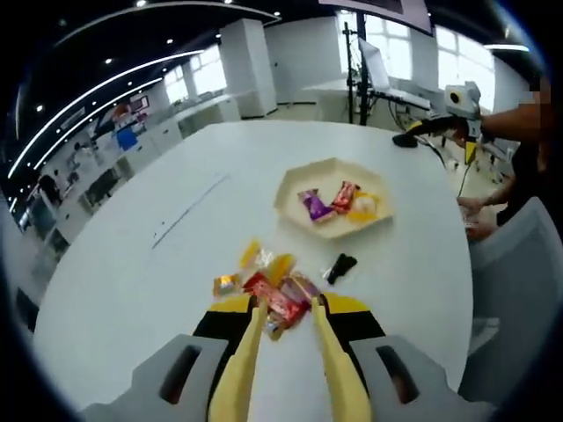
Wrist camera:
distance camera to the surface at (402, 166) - 0.404 m
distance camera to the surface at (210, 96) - 3.601 m
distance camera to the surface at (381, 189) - 0.314 m
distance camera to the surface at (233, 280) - 0.239 m
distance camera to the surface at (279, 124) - 0.746 m
